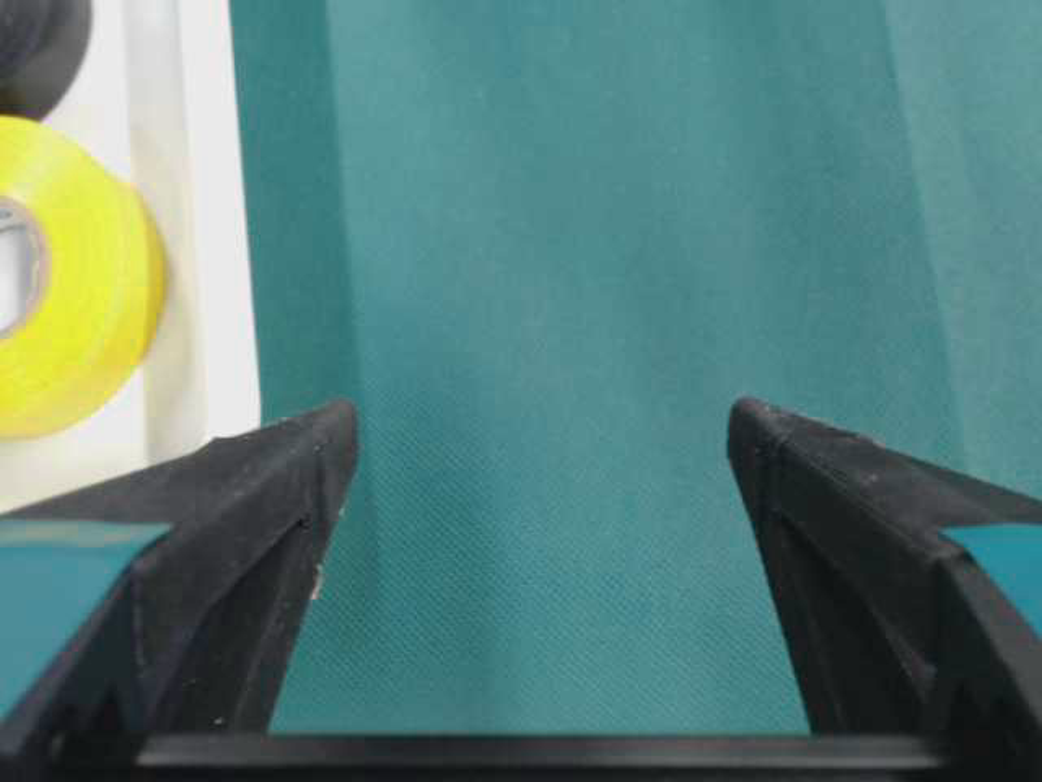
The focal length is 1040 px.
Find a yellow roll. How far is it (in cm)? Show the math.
Location: (80, 279)
Endpoints: (84, 150), (84, 419)
Size in pixels = 419 − 150 = 269 px
Real size ≈ 6.4 cm
Depth = focal length × real size ÷ size in pixels = 1040 × 6.4 ÷ 269 = 24.7 cm
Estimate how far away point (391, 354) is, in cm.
24.8
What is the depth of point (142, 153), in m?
0.263
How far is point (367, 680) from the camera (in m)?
0.235
